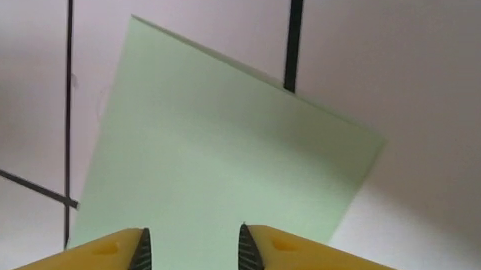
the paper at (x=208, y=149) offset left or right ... 0.5 cm right
